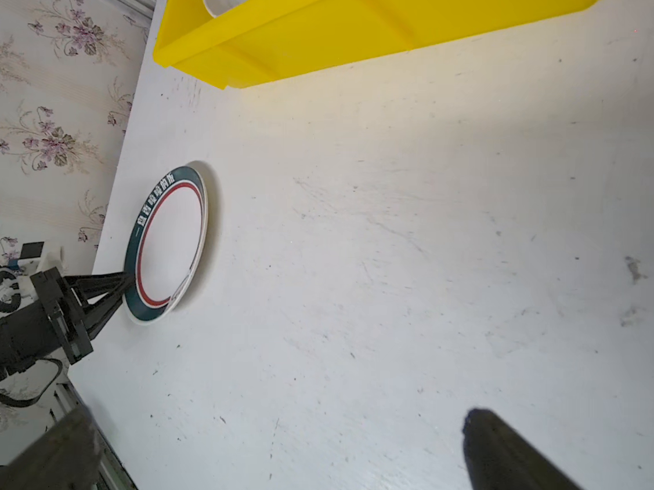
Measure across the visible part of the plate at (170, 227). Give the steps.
Real span: about 18.6 cm
Opposite edges: (140, 322), (191, 167)
Span in the image = sqrt((191 - 140)^2 + (322 - 167)^2) = 163 px
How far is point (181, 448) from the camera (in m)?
0.375
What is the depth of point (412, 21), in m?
0.226
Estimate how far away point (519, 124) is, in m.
0.205
